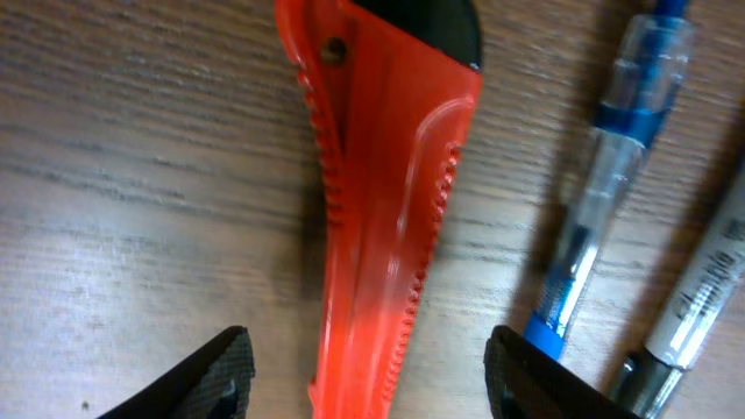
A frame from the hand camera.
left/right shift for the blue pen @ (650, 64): Right: 5.8 centimeters.
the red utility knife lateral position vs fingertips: Right: 0.3 centimeters.
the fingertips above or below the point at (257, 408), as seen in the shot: Above.
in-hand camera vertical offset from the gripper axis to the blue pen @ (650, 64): Up: 6.5 centimeters.
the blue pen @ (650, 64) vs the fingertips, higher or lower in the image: Higher.
